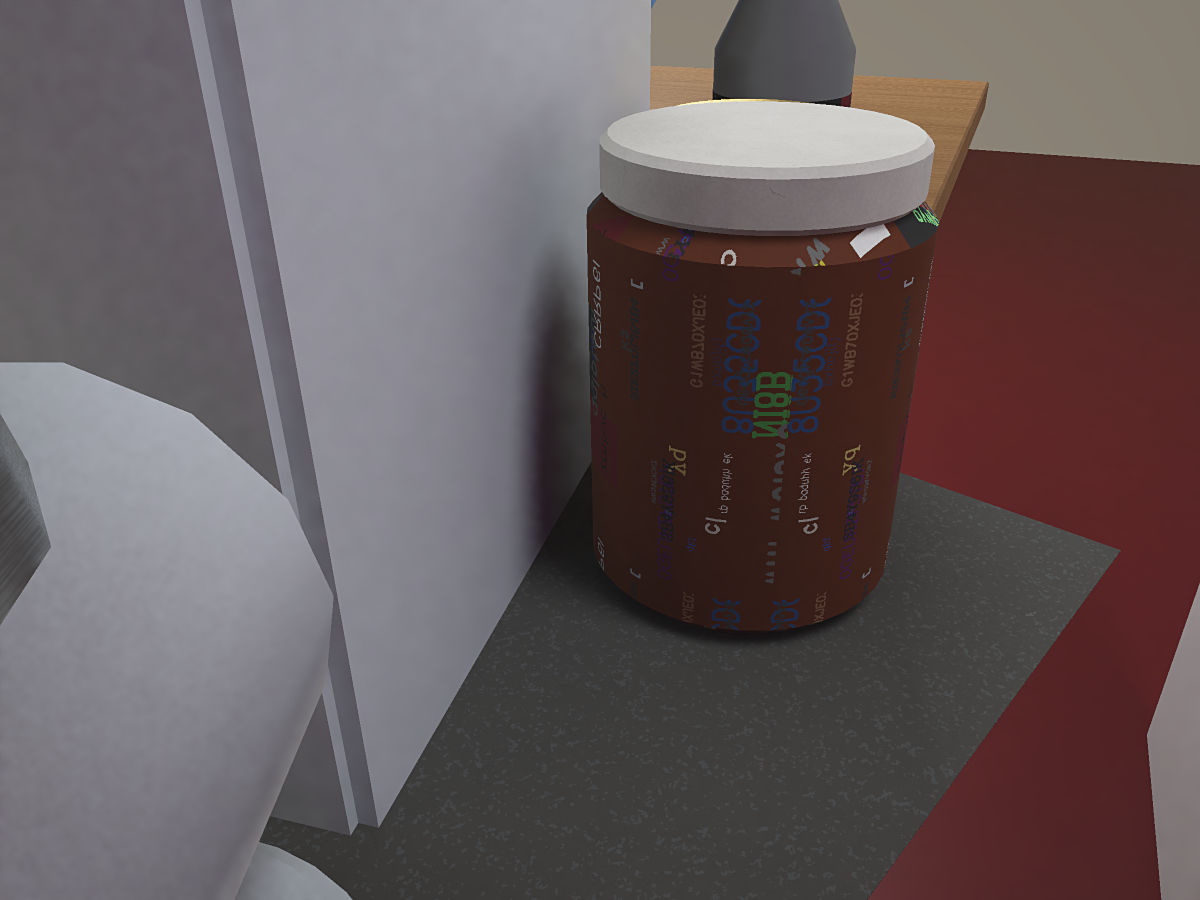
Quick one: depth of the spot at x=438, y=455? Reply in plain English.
From the viewpoint of this photo, the spot at x=438, y=455 is 0.22 m away.
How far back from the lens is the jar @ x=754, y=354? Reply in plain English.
Seen from the camera, the jar @ x=754, y=354 lies at a depth of 0.22 m.
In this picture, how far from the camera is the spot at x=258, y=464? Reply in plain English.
The distance between the camera and the spot at x=258, y=464 comes out to 0.17 m.
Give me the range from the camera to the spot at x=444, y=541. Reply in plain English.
The distance between the camera and the spot at x=444, y=541 comes out to 0.23 m.
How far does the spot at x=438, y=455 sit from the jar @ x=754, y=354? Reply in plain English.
The straight-line distance between the jar @ x=754, y=354 and the spot at x=438, y=455 is 0.07 m.
